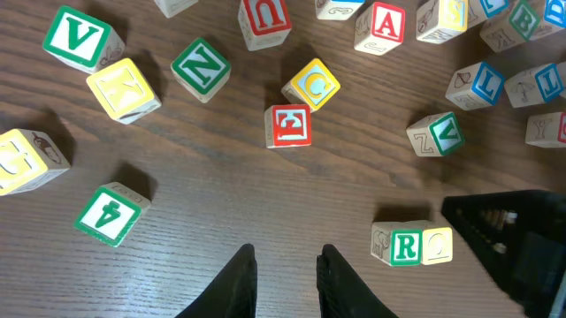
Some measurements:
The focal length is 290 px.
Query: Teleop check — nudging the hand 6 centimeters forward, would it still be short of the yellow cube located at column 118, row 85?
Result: Yes.
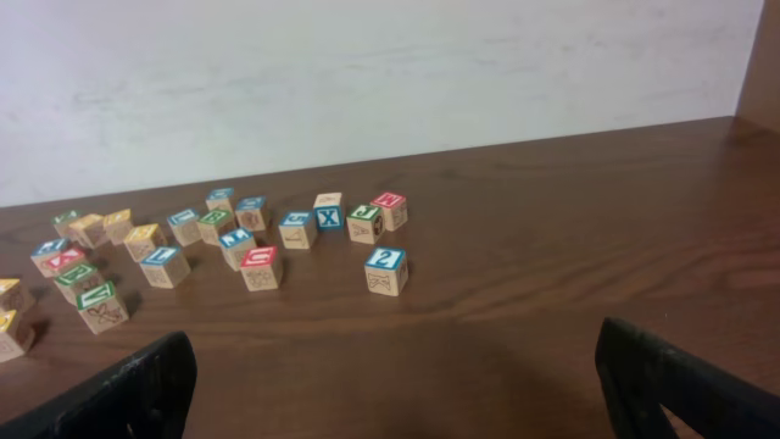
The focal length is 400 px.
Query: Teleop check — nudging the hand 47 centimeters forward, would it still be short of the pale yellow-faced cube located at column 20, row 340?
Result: No.
